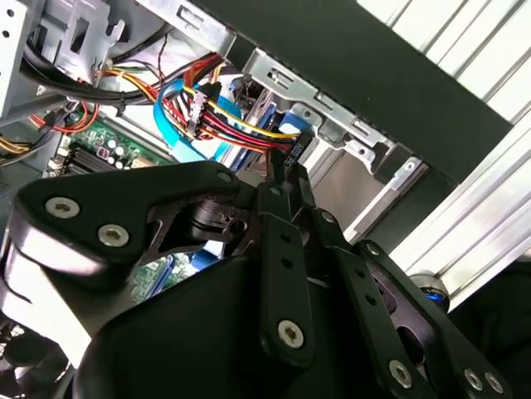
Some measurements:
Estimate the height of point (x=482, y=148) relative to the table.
Approx. 6.9 in
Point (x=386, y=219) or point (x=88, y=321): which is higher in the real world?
Point (x=88, y=321)
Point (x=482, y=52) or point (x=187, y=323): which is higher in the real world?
Point (x=187, y=323)
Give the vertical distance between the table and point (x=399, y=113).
Approx. 6.9 in
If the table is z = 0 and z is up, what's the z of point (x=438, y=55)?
Approx. 0.0 in
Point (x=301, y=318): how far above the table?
Approx. 11.1 in
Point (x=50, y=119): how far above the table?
Approx. 1.9 in
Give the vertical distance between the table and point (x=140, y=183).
Approx. 10.0 in
